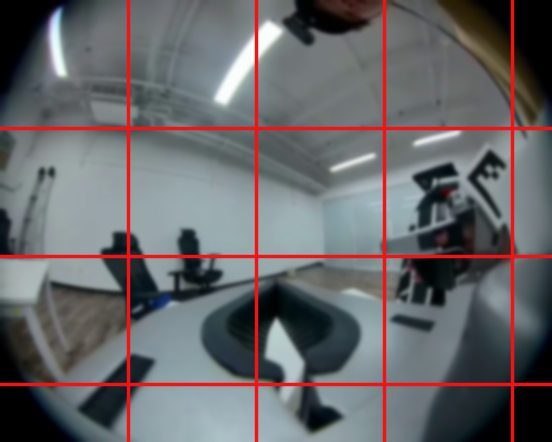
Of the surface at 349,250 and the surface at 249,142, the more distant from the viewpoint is the surface at 349,250.
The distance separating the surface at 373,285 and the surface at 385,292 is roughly 43 cm.
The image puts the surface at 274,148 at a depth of 339 cm.
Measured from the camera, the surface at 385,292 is 184 cm away.
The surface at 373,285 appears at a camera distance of 226 cm.
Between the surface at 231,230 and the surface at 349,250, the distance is 367 cm.
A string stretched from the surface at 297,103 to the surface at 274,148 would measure 139 cm.
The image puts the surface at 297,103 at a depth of 219 cm.
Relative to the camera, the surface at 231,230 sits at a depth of 259 cm.
